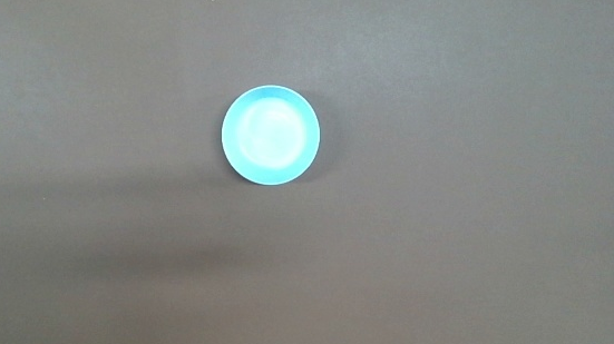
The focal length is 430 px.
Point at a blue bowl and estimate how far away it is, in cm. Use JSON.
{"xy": [271, 126], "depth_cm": 55.3}
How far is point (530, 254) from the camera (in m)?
0.58
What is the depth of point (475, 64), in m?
0.52
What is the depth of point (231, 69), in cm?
54.3
